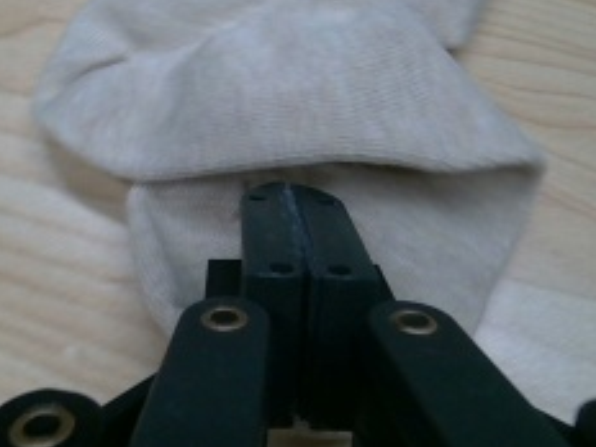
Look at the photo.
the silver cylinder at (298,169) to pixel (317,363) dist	silver cylinder not found
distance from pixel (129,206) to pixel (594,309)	94mm
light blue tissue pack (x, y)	can't see any light blue tissue pack
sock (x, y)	(273,70)
